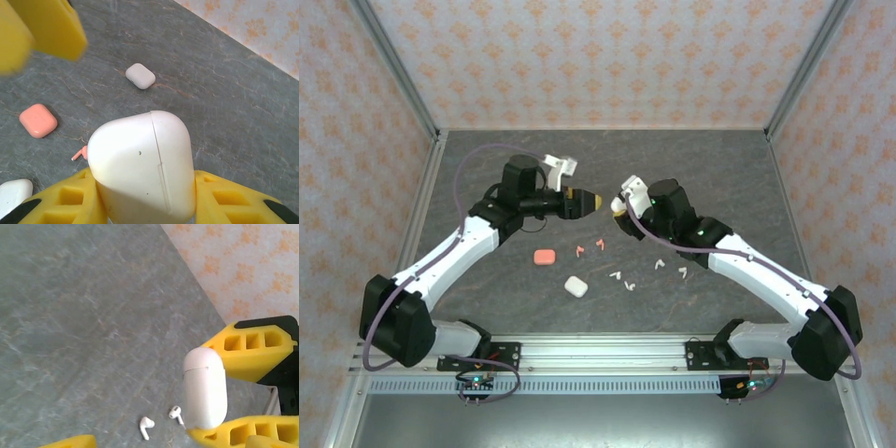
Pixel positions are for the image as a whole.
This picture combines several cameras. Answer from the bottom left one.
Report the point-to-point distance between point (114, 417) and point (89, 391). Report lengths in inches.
1.9

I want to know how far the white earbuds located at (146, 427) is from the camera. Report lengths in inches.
14.8

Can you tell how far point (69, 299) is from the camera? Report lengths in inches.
15.9

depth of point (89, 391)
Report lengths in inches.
13.9

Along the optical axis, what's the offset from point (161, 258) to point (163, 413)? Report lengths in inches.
-8.4

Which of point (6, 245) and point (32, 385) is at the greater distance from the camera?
point (6, 245)

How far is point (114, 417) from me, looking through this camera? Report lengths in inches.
14.1

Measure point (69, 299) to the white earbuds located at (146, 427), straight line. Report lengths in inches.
8.7

